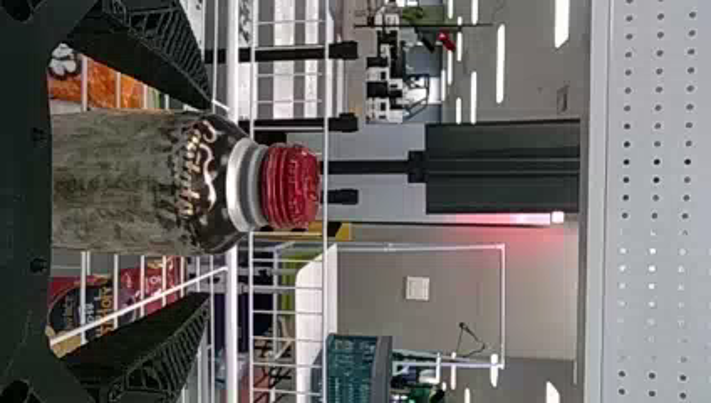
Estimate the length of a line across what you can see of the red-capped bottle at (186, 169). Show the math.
Physical size ~ 5.8 cm
Edges: (186, 113), (186, 254)
Apparent size = 254 - 113 = 141 px
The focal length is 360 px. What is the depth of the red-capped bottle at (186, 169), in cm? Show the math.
Depth = focal length * physical size / apparent size = 360 * 5.8 / 141 = 14.8 cm
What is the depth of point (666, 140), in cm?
31.9
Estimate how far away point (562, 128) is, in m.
1.255
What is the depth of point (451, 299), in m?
1.969
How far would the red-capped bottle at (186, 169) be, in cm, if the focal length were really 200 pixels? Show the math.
Depth = focal length * physical size / apparent size = 200 * 5.8 / 141 = 8.2 cm
